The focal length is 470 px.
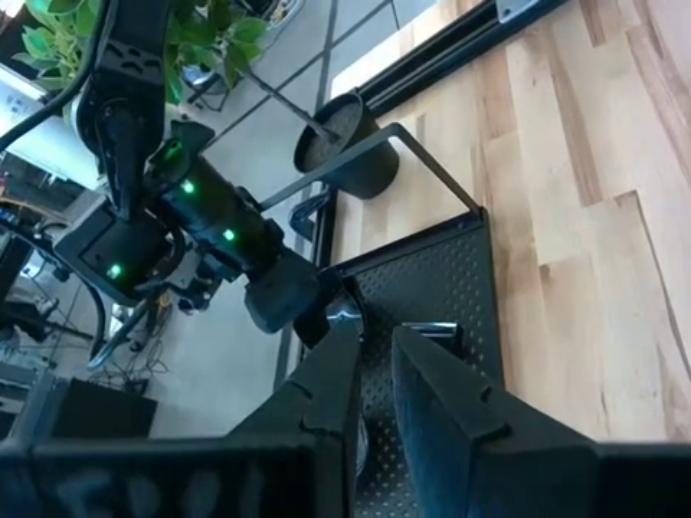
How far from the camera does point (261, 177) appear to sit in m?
2.92

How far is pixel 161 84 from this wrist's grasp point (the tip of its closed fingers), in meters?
0.30

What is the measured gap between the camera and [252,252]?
411 mm

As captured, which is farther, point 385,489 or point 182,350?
point 182,350

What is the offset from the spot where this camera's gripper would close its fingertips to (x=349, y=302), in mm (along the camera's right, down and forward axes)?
(-4, 28, 402)

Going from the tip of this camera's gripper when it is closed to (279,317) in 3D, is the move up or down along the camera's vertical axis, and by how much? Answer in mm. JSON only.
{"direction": "down", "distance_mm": 29}

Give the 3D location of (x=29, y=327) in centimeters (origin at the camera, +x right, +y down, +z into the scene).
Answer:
(-220.0, 47.5, 316.4)

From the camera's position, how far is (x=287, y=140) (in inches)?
113.44

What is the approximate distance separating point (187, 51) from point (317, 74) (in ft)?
9.04

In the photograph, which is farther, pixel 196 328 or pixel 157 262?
pixel 196 328

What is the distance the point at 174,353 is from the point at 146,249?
261.3cm

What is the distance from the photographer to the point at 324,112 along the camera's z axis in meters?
0.63

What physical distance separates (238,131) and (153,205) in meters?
3.38

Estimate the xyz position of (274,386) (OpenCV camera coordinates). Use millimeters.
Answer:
(-306, 545, 1985)

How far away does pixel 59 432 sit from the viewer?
7.240 feet

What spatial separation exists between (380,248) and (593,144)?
0.791ft

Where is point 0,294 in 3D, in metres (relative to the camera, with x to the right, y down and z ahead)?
(-2.099, 0.214, 2.761)

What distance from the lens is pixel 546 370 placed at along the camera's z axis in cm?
37.3

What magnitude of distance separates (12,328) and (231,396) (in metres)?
2.06

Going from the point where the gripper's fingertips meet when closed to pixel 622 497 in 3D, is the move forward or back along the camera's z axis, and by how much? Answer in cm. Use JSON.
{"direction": "back", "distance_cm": 7.2}

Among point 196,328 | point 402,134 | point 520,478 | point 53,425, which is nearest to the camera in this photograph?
point 520,478

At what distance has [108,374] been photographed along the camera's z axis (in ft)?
9.96

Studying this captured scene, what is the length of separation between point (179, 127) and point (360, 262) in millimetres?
279

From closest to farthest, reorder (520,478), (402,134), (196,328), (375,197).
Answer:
(520,478), (402,134), (375,197), (196,328)

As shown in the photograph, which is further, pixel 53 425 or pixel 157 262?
pixel 53 425

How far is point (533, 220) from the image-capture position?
17.38 inches

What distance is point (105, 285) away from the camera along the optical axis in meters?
0.35
